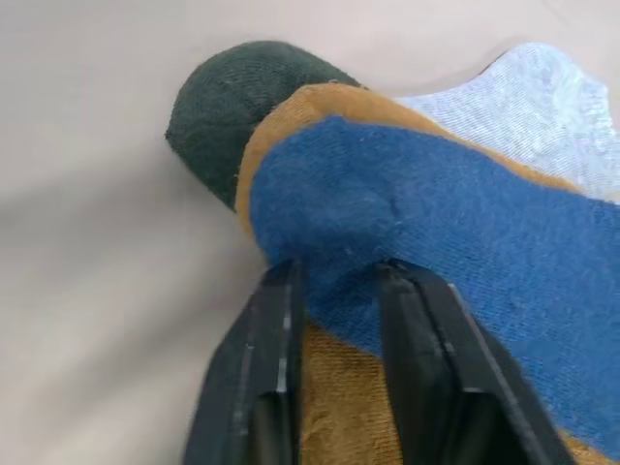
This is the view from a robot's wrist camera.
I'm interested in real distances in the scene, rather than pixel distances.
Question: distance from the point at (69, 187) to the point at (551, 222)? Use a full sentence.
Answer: A string stretched from the point at (69, 187) to the point at (551, 222) would measure 0.150 m.

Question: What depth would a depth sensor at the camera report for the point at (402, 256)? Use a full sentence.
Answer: From the lens, the point at (402, 256) is about 0.095 m away.

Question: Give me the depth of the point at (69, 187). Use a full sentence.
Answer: The point at (69, 187) sits 0.113 m from the camera.

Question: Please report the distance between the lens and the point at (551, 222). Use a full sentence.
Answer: The range from the camera to the point at (551, 222) is 0.120 m.

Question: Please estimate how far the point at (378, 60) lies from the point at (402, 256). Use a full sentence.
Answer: A string stretched from the point at (378, 60) to the point at (402, 256) would measure 0.113 m.

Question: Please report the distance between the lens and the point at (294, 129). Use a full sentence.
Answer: The point at (294, 129) has a depth from the camera of 0.104 m.

